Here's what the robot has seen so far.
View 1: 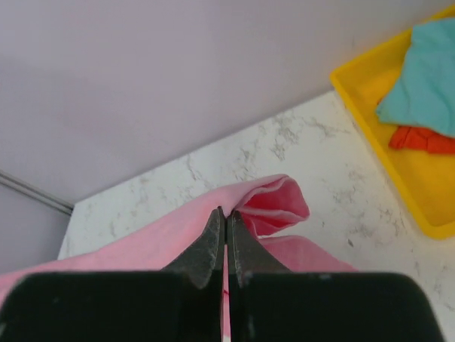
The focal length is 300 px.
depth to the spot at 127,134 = 75.3 centimetres
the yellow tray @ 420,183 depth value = 44.4 centimetres
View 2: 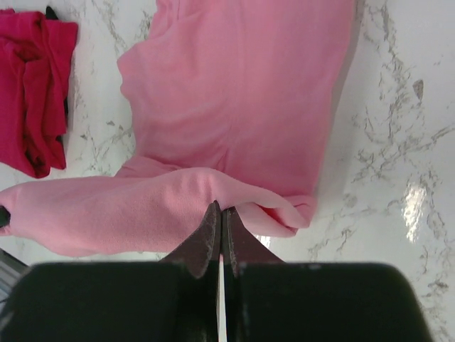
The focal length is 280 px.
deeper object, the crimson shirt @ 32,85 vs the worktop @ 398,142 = the crimson shirt
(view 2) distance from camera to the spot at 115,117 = 38.4 centimetres
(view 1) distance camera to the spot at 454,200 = 40.8 centimetres
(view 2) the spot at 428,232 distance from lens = 22.7 centimetres
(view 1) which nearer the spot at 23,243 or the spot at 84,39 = the spot at 84,39
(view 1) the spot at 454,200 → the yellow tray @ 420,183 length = 5.0 centimetres
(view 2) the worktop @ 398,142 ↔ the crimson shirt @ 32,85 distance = 45.3 centimetres
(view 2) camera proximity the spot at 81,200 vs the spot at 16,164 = the spot at 81,200
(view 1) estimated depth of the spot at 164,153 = 80.7 centimetres
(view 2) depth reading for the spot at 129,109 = 37.0 centimetres
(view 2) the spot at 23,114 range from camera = 38.7 centimetres
